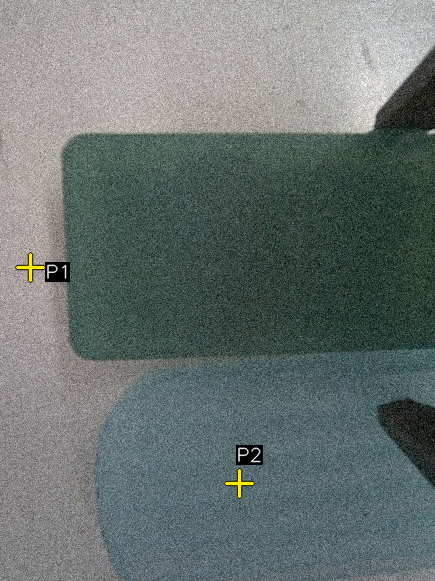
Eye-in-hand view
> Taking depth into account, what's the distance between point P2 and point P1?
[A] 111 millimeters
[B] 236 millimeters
A
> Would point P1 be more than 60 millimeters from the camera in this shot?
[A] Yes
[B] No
A
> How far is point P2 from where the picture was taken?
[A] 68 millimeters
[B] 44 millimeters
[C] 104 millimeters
C
